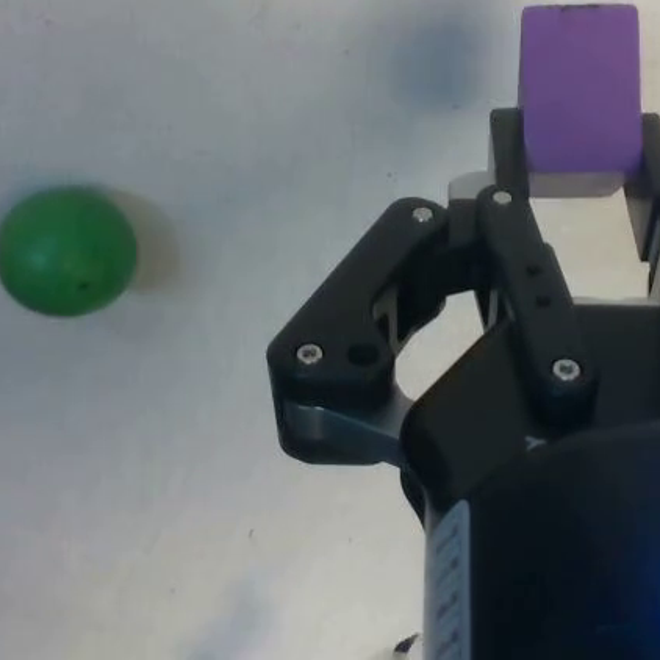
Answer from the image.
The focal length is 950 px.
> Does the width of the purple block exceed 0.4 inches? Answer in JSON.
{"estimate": true}
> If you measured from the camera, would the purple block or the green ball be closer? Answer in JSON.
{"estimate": "purple block"}
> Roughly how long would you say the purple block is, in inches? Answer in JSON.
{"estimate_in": 1.5}
